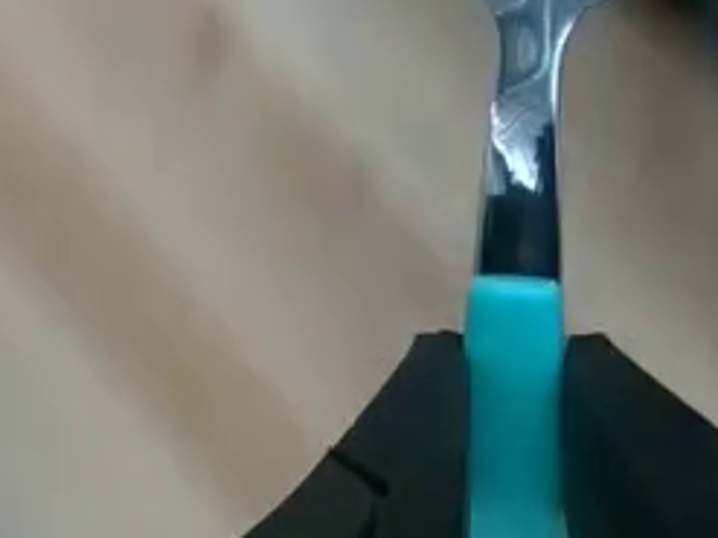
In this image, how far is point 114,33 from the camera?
189 mm

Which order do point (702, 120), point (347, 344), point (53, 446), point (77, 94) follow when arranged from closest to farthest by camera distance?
1. point (702, 120)
2. point (347, 344)
3. point (77, 94)
4. point (53, 446)

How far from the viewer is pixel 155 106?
0.188 metres

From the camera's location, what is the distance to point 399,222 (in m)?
0.165

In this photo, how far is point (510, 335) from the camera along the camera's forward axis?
96mm

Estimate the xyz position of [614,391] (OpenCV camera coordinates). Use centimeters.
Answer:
(2.4, 1.1, 8.8)

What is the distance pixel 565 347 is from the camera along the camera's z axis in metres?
0.100

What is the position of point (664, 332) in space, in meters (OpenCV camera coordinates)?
(0.048, 0.010, 0.145)

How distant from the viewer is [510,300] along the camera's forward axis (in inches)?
3.79

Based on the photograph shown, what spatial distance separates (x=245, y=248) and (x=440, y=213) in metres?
0.042

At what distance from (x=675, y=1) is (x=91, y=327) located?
5.32 inches

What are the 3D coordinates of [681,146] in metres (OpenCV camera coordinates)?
(0.049, -0.019, 0.139)

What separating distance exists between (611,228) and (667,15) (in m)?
0.033

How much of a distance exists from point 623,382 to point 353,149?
0.287ft

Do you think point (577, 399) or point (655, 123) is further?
point (655, 123)

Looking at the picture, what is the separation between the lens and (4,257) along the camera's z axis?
21.5 cm

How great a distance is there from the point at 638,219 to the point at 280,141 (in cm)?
6.7

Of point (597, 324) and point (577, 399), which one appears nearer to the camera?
point (577, 399)

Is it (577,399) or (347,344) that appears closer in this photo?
(577,399)

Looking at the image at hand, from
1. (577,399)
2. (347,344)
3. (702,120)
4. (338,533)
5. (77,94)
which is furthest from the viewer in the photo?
(77,94)

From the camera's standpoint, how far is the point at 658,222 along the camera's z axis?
0.143 m

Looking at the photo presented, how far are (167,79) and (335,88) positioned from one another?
3.8cm

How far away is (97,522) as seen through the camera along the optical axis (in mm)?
215
